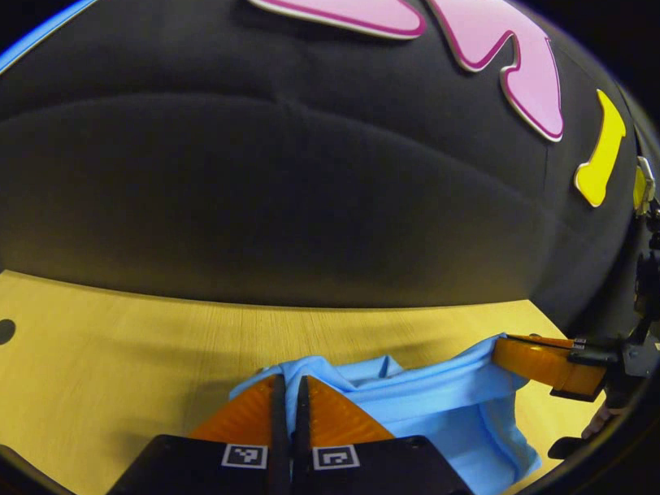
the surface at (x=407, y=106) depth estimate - 15.2 cm
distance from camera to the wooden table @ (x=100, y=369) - 14.0 cm
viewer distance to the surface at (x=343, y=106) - 14.5 cm
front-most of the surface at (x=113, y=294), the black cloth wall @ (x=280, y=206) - the black cloth wall @ (x=280, y=206)
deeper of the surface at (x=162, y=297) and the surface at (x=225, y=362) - the surface at (x=162, y=297)
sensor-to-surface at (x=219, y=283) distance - 23.0 cm
